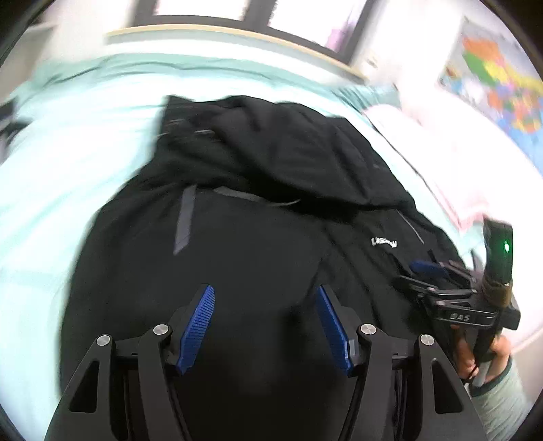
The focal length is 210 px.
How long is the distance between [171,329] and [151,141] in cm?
28.5

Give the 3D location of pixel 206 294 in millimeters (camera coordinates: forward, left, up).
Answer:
(101, 34, -38)

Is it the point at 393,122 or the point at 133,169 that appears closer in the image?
the point at 133,169

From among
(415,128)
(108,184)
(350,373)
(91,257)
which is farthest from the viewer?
(415,128)

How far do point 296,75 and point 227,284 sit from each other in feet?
3.26

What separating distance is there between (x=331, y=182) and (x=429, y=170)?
586 millimetres

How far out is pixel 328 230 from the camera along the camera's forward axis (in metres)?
0.23

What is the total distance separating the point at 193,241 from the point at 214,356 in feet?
0.31

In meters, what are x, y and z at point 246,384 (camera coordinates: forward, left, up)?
(0.108, 0.016, -0.108)

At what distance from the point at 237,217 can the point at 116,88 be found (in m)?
0.52

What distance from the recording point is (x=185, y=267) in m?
0.15

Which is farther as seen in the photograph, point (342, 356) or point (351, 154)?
point (351, 154)

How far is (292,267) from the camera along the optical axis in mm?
185

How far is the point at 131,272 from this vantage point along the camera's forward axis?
13.3 cm

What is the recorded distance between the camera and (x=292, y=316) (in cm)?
15.3

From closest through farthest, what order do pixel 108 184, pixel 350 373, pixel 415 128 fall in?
pixel 350 373 → pixel 108 184 → pixel 415 128

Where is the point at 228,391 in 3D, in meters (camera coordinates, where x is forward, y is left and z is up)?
(0.101, 0.028, -0.110)

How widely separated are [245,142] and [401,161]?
2.163 feet

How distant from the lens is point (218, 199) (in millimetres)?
214

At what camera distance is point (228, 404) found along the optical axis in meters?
0.09

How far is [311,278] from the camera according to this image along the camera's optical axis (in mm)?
183

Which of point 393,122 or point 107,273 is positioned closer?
point 107,273

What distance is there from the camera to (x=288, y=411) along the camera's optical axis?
9.8 cm
